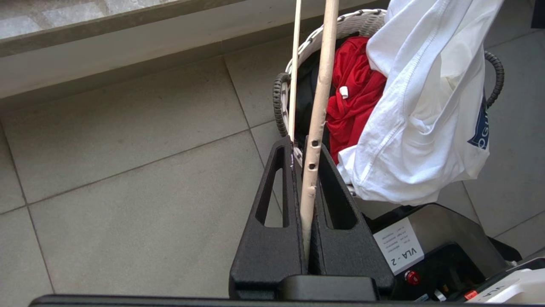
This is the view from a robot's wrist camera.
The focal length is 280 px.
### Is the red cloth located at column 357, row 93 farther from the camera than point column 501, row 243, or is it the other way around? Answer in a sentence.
Between the red cloth located at column 357, row 93 and point column 501, row 243, the greater distance from the camera belongs to point column 501, row 243.

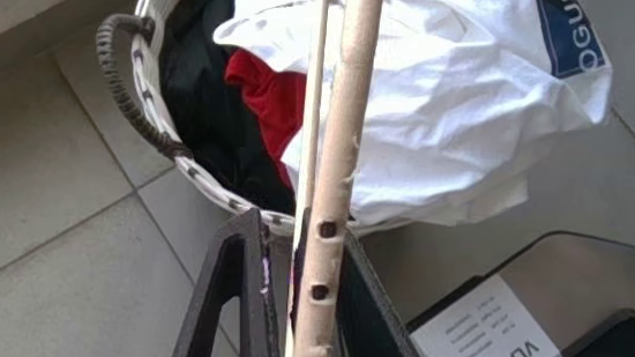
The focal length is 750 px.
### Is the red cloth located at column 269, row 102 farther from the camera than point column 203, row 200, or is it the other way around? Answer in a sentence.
Between the red cloth located at column 269, row 102 and point column 203, row 200, the greater distance from the camera belongs to point column 203, row 200.

